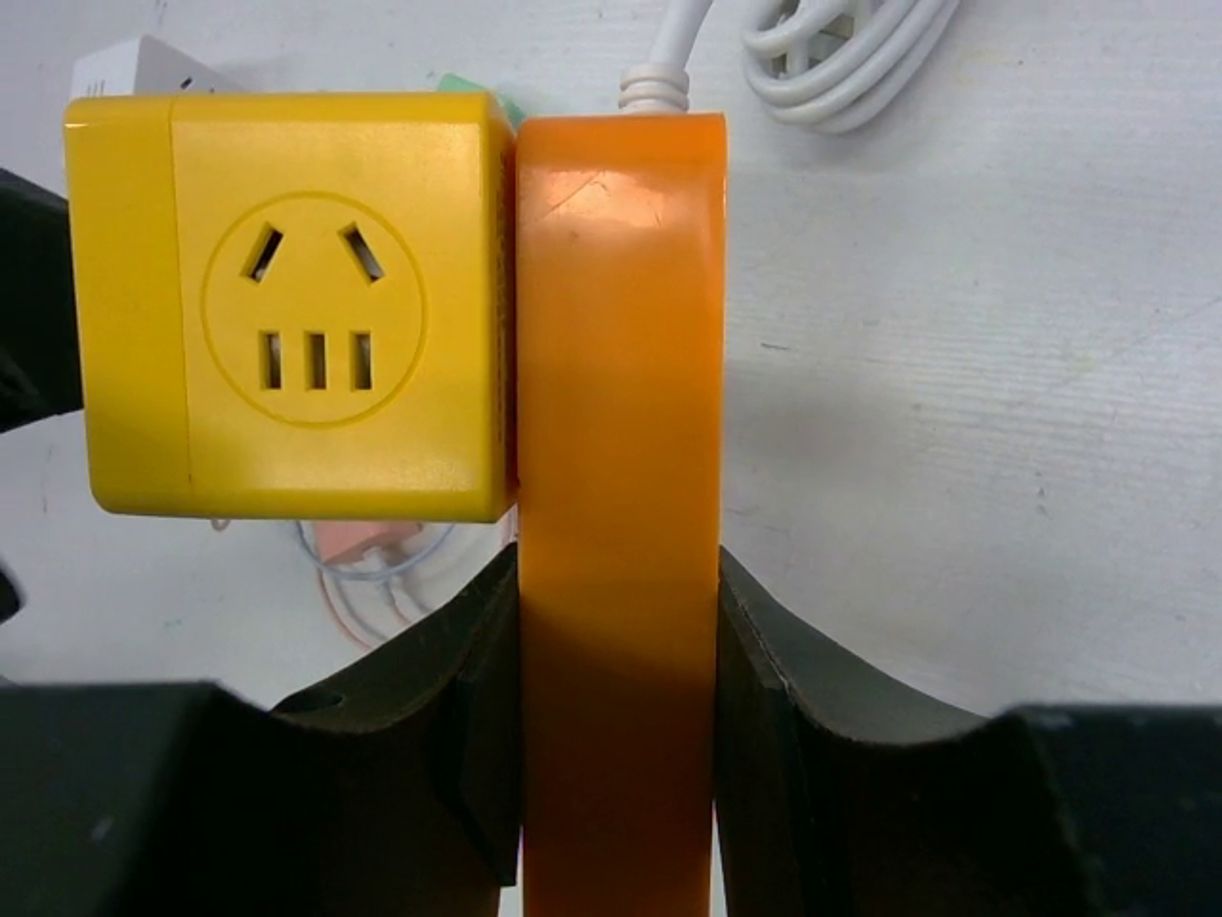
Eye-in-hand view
Which way should the camera pan to bring the yellow socket block at [291, 258] to the centre of the view, left or right?
1) left 2) right
1)
Would a gripper moving from the yellow socket block at [291, 258] to the orange plastic power strip need to go rightward in the frame?
1) yes 2) no
1)
